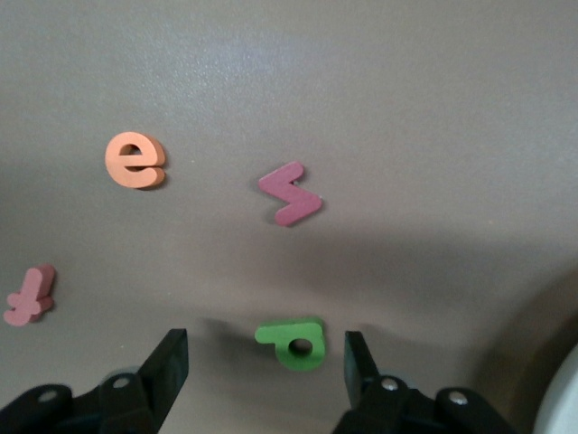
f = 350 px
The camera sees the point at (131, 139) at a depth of 15.9 centimeters.
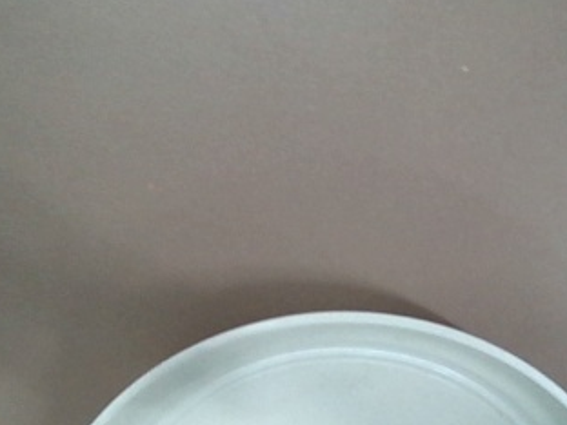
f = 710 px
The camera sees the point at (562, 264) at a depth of 22.1 centimeters.
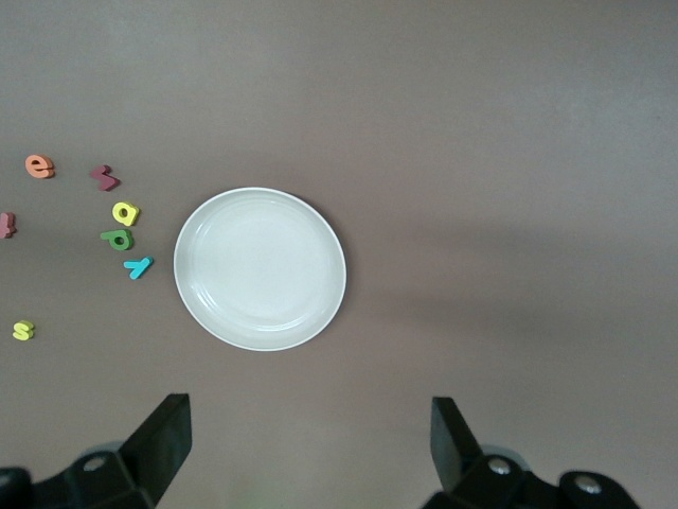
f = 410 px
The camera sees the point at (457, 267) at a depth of 48.7 centimeters.
